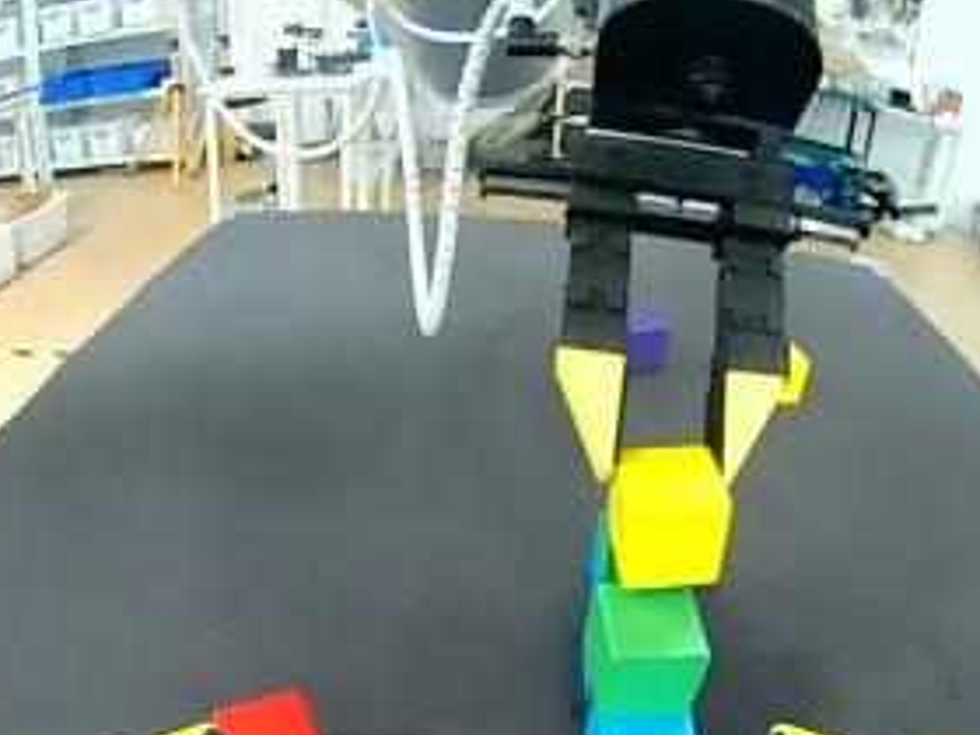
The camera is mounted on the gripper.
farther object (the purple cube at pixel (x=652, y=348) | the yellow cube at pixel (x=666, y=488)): the purple cube
